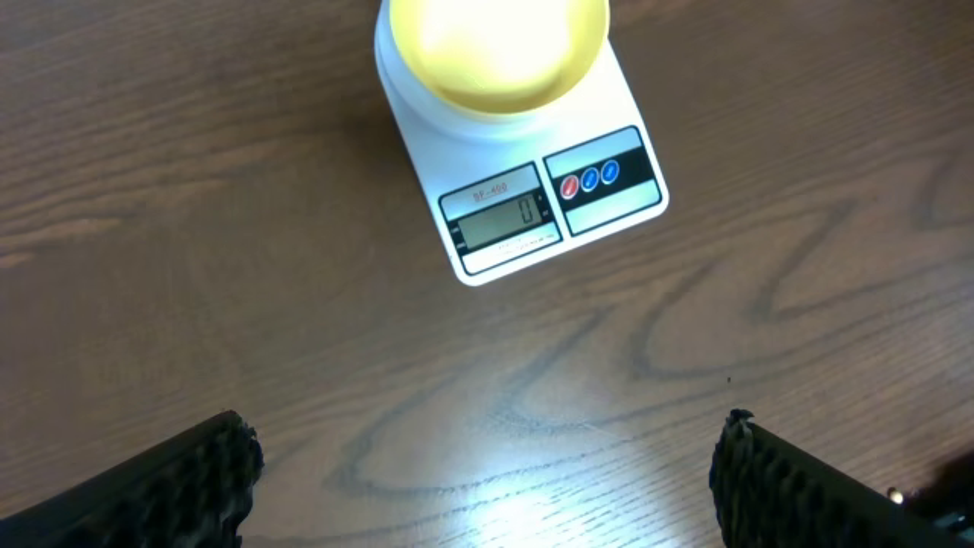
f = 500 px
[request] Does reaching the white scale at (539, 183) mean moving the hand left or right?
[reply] right
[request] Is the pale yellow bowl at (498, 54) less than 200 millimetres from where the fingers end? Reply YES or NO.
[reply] NO
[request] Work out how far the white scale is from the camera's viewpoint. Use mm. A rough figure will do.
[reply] 322 millimetres
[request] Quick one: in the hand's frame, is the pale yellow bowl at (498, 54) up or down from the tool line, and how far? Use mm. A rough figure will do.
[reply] 60 millimetres up
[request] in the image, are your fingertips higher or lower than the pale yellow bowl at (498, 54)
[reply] lower
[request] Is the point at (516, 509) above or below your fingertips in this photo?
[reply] below
